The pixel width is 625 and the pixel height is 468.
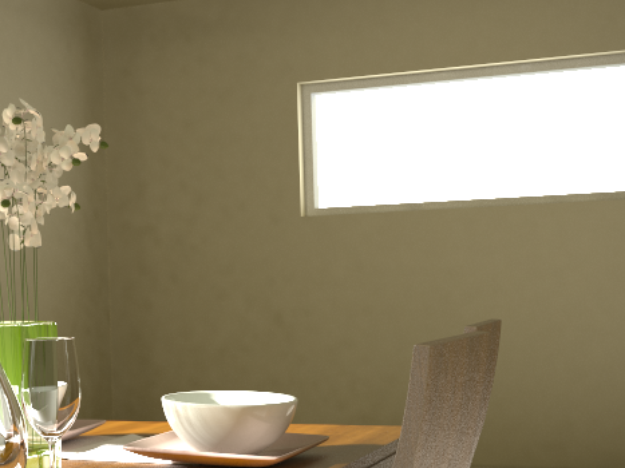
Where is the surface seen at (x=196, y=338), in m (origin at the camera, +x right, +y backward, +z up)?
(-0.76, -7.66, -0.68)

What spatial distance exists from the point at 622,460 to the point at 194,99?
11.3 feet

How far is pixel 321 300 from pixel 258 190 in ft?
2.66

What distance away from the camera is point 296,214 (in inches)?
294

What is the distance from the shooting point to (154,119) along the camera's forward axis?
7804 millimetres

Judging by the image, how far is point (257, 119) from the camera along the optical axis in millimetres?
7578

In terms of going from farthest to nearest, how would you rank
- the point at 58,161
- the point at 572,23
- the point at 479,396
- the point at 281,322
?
the point at 281,322 > the point at 572,23 > the point at 58,161 > the point at 479,396

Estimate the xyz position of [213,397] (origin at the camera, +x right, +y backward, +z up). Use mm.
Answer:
(-178, -2120, -295)

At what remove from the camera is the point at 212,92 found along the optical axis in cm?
768

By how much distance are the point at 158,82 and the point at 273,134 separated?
0.89 metres

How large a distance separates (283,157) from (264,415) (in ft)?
18.5

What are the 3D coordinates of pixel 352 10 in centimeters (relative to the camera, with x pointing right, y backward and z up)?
(24, -741, 138)

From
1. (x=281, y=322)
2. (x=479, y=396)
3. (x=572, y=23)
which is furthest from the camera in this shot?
(x=281, y=322)

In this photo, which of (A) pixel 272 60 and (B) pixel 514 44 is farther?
(A) pixel 272 60

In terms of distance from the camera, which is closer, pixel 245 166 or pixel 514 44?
pixel 514 44

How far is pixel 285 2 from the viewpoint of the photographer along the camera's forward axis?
7545 mm

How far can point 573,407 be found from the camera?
6.92 metres

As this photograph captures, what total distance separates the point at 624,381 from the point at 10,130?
5539 mm

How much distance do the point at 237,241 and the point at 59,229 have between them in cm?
114

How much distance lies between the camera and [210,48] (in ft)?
25.2

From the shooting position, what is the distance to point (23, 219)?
1808 millimetres

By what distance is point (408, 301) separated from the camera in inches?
285

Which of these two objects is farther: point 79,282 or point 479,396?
point 79,282
